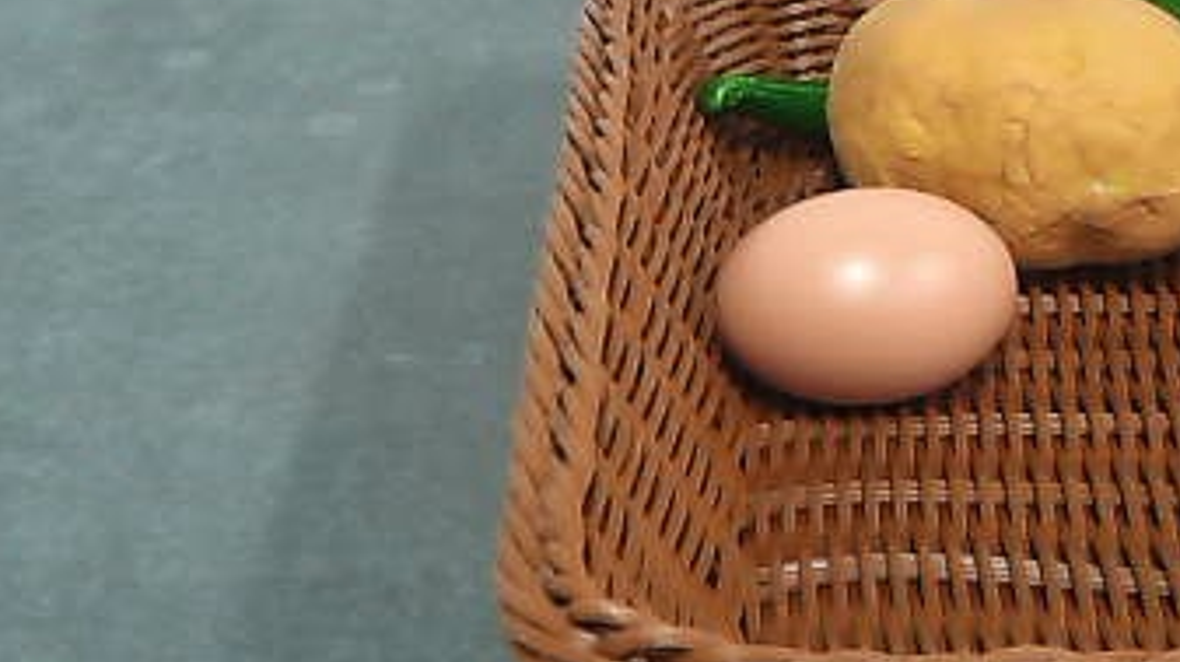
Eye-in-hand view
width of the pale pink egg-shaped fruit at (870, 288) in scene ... 1.7 in
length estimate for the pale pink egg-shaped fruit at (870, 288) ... 2.3 in
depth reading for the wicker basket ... 10.1 in
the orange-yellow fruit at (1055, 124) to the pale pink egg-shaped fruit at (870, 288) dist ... 2.2 in
